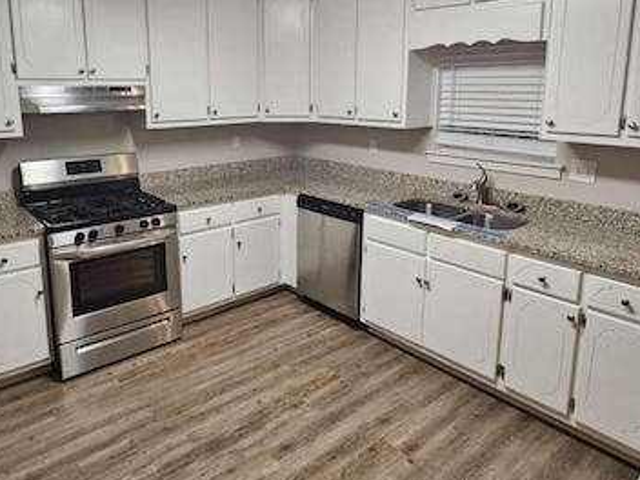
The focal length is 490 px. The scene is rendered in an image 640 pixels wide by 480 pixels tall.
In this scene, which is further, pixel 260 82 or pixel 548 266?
pixel 260 82

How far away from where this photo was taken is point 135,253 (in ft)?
9.89

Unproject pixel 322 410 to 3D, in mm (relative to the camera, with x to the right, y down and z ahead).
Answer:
(-4, 875, 2747)

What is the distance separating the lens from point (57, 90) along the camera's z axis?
2.74 metres

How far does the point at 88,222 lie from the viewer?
2723 millimetres

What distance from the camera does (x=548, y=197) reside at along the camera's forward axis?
2.98m

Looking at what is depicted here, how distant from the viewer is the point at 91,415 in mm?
2617

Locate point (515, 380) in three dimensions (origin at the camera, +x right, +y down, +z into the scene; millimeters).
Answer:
(989, 695, 2732)

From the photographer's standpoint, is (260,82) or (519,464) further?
(260,82)

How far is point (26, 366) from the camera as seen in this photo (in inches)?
109

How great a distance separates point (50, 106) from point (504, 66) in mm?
2829

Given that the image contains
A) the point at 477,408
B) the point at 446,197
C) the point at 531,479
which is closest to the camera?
the point at 531,479

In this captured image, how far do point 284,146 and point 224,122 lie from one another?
91 centimetres

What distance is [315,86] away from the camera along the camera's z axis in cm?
376

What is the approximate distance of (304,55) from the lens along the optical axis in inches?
146

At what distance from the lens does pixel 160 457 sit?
238 cm

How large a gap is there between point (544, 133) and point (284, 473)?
2122mm

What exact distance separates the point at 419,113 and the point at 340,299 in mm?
1425

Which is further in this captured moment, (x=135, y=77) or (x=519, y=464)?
(x=135, y=77)

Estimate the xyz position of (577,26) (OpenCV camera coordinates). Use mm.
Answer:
(1262, -1071, 2388)

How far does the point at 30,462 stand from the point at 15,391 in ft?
2.05

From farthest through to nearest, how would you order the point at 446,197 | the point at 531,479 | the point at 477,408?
the point at 446,197
the point at 477,408
the point at 531,479

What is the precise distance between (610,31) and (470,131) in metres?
1.10
